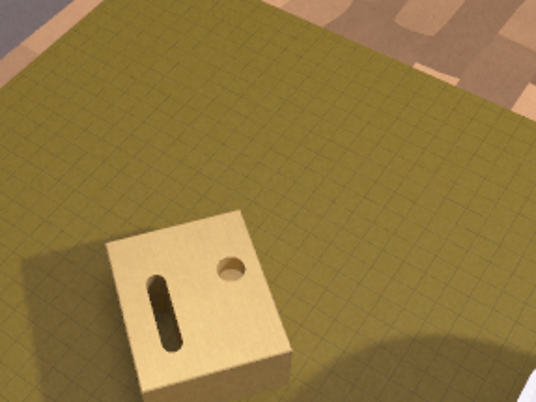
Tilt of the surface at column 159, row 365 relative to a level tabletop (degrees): 0 degrees
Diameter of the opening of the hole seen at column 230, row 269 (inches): 0.4 inches
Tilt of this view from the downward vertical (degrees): 36 degrees
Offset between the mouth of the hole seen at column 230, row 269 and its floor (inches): 0.3 inches
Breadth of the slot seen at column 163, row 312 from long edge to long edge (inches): 0.3 inches
